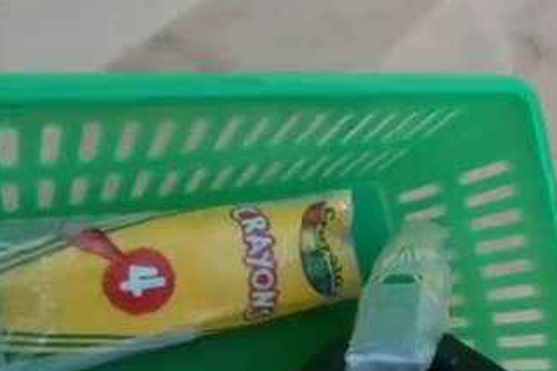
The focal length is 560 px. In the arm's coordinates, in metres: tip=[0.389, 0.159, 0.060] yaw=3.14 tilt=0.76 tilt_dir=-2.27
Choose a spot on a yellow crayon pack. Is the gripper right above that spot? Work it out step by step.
Yellow crayon pack: at (394, 311)
Going straight down, the gripper lands at: (265, 360)
Error right in the picture: about -0.009 m (measured in the arm's xy plane; from this camera angle, the point appears right of the landing spot)
Error up in the picture: about 0.006 m
Picture right, in the arm's axes = (cos(yaw), sin(yaw)) = (cos(3.14), sin(3.14)) = (-1.000, 0.002)
Picture up, in the arm's axes = (-sin(yaw), cos(yaw)) = (-0.002, -1.000)
Move = error right * picture right + error up * picture up = -0.009 * (-1.000, 0.002) + 0.006 * (-0.002, -1.000) = (0.009, -0.006) m
New position = tip + move = (0.389, 0.159) + (0.009, -0.006) = (0.398, 0.153) m
Length of the move = sqrt(0.009^2 + (-0.006)^2) = 0.011 m
Lined up (within 0.02 m)? 0.011 < 0.02, so yes
